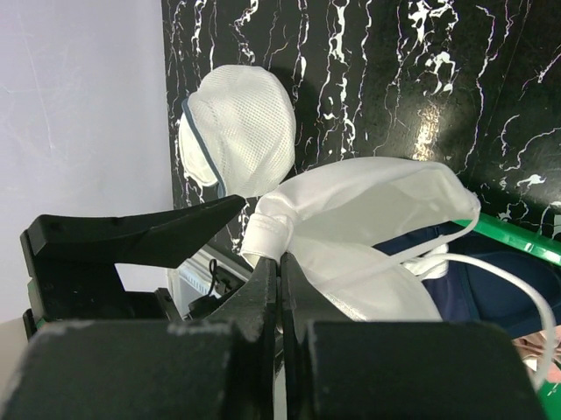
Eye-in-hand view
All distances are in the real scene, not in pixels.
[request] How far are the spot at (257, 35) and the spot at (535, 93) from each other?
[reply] 36 cm
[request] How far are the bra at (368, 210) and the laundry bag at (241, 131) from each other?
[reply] 29 cm
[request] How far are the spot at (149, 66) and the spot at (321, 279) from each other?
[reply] 67 cm
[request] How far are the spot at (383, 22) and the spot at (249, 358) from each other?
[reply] 43 cm
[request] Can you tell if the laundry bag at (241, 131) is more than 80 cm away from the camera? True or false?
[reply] false
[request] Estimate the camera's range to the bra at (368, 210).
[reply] 20 cm
